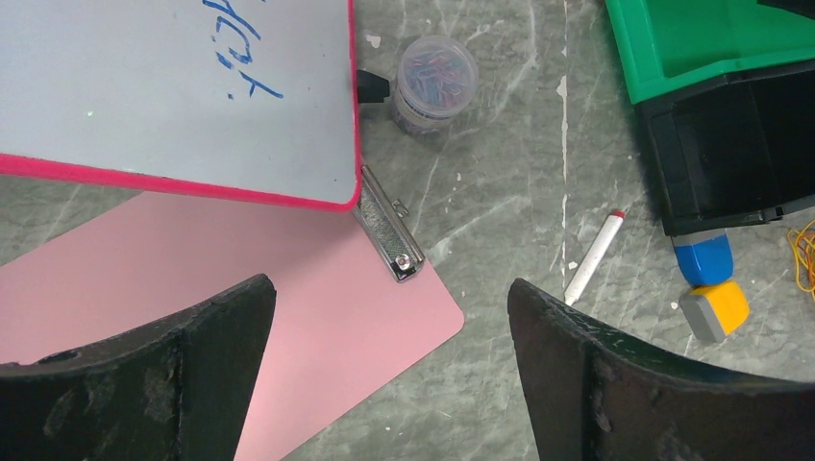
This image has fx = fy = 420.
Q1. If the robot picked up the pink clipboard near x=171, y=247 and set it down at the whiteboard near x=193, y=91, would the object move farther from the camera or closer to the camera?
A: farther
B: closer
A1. B

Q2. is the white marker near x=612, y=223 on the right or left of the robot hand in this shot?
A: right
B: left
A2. A

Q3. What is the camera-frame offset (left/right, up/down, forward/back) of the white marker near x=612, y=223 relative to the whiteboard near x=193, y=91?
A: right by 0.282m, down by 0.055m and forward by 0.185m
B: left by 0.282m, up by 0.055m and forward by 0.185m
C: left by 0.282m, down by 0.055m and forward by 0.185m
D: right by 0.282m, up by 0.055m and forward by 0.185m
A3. A

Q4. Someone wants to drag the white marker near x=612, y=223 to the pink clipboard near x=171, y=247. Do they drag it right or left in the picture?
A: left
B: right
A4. A

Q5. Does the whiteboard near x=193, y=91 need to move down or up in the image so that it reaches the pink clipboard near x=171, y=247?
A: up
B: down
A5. B

